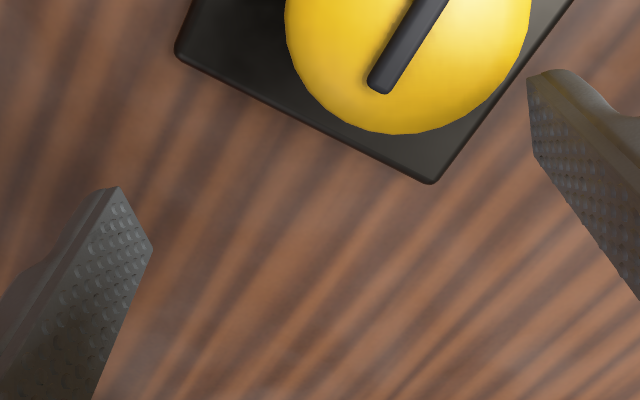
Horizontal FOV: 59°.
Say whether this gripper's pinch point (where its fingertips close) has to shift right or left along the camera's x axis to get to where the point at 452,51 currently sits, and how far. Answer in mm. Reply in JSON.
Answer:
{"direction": "right", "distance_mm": 27}

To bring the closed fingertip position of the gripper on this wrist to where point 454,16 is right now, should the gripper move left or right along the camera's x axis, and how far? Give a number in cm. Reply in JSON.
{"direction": "right", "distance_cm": 2.6}

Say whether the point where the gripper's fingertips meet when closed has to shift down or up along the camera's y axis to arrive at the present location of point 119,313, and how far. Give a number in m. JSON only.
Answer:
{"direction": "down", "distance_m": 0.034}

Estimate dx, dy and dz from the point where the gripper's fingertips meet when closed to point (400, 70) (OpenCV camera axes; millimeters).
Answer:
(16, -19, -31)

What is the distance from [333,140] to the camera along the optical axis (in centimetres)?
17.8

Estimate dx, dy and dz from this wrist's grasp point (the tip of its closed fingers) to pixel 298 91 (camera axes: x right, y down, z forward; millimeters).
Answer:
(-7, -24, 15)

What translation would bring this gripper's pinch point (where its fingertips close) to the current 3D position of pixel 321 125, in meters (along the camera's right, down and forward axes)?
(0.000, -0.015, 0.021)

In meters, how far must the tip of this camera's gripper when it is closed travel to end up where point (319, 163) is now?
0.036

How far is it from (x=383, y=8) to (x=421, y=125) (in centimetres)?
2.9

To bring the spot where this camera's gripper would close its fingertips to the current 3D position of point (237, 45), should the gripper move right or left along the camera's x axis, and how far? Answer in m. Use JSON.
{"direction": "left", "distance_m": 0.023}

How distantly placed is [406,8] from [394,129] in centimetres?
2.8

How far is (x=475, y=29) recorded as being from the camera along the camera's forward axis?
0.376 feet

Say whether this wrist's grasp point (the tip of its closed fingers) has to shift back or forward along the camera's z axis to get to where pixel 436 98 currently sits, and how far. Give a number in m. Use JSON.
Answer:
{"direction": "back", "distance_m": 0.024}

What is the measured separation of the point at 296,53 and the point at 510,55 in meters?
0.046

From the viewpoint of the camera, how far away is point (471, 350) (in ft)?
0.740

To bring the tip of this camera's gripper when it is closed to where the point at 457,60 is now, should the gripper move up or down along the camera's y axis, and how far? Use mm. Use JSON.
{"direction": "up", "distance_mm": 22}

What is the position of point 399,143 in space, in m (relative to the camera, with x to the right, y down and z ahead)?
(0.024, -0.017, 0.170)

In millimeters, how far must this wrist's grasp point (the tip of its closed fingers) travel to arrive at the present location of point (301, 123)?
34

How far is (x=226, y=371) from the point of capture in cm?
23.2

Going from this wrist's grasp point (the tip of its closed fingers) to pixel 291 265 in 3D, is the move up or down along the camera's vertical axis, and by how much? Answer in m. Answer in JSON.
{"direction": "down", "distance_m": 0.031}
